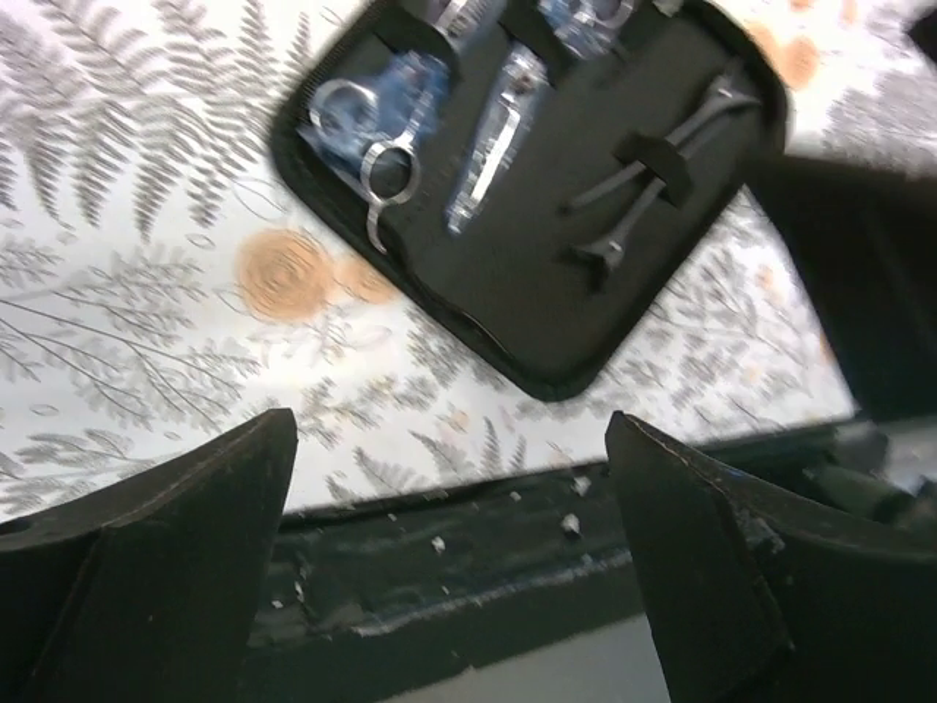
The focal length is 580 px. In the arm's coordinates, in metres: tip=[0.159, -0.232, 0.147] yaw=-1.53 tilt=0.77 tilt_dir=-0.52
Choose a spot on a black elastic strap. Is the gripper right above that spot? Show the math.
Black elastic strap: at (401, 30)
Going straight down, the gripper lands at: (322, 333)
Gap right in the image ≈ 0.036 m
Gap up in the image ≈ 0.128 m
Image right, in the arm's axes = (cos(yaw), sin(yaw)) = (cos(-1.53), sin(-1.53)) = (0.041, -0.999)
Image up, in the arm's axes = (-sin(yaw), cos(yaw)) = (0.999, 0.041)
Move = gap right × image right + gap up × image up = 0.036 × (0.041, -0.999) + 0.128 × (0.999, 0.041) = (0.129, -0.031) m
Goal = tip + move = (0.159, -0.232) + (0.129, -0.031) = (0.288, -0.263) m
Distance to move = √(0.129² + (-0.031)²) = 0.133 m
Lined up (within 0.02 m)? 0.133 ≥ 0.02, so no
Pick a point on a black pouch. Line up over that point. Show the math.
Black pouch: at (538, 306)
Going straight down, the gripper lands at: (322, 333)
Gap right in the image ≈ 0.107 m
Gap up in the image ≈ 0.007 m
Image right, in the arm's axes = (cos(yaw), sin(yaw)) = (cos(-1.53), sin(-1.53)) = (0.041, -0.999)
Image up, in the arm's axes = (-sin(yaw), cos(yaw)) = (0.999, 0.041)
Move = gap right × image right + gap up × image up = 0.107 × (0.041, -0.999) + 0.007 × (0.999, 0.041) = (0.011, -0.107) m
Goal = tip + move = (0.159, -0.232) + (0.011, -0.107) = (0.170, -0.339) m
Distance to move = √(0.011² + (-0.107)²) = 0.108 m
Lined up before the move (within 0.02 m)? 0.108 ≥ 0.02, so no
